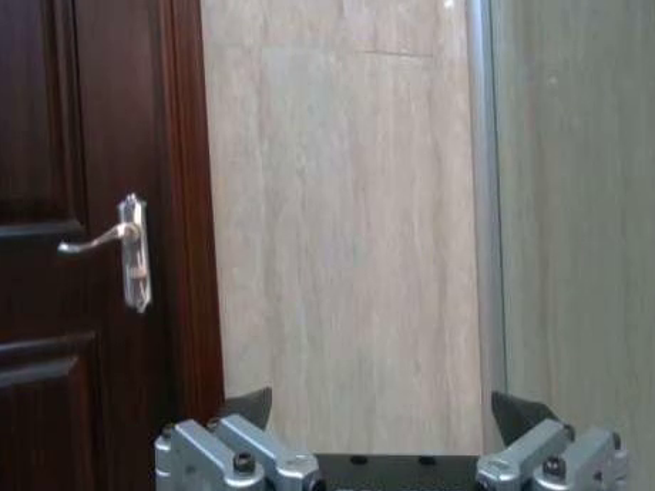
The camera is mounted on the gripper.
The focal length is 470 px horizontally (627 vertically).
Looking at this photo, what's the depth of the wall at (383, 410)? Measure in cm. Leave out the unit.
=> 80.4
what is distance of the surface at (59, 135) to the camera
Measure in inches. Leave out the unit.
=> 29.4
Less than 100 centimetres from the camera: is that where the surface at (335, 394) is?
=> Yes.
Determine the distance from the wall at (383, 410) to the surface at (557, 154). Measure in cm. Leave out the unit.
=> 43.6
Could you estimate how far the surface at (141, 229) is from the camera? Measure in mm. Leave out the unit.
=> 768
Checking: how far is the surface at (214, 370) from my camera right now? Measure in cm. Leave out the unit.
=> 69.9
